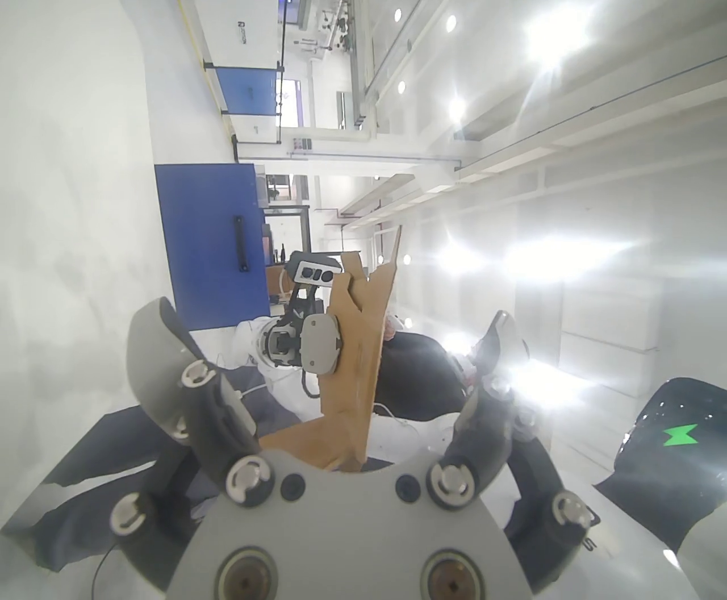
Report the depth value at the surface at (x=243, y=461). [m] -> 0.061
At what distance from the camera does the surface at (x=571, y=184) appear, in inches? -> 159.7
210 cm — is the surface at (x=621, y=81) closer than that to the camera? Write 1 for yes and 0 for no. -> 0
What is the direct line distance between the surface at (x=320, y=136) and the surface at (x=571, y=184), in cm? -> 460.6
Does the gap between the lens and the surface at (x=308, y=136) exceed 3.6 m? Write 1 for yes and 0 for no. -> 1
